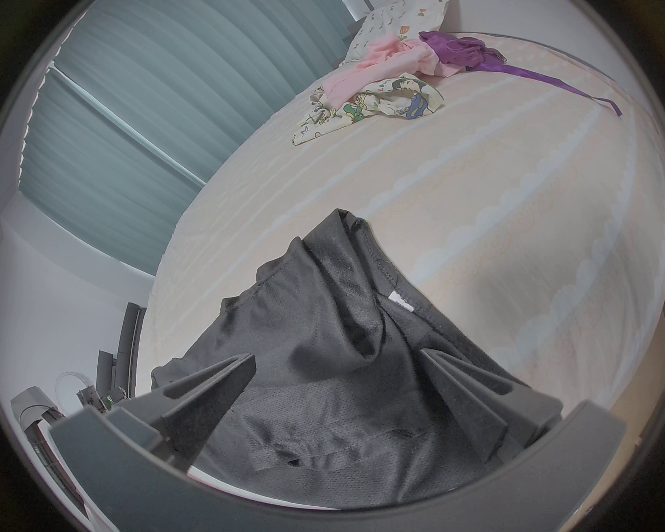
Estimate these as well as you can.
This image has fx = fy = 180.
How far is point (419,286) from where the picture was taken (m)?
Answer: Roughly 0.113m.
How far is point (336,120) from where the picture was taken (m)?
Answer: Roughly 0.270m.
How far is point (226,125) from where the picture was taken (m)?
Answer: Roughly 1.022m.
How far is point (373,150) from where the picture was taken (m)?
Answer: Roughly 0.198m.
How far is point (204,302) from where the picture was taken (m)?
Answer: Roughly 0.273m.
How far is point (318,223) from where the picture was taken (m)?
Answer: Roughly 0.191m.
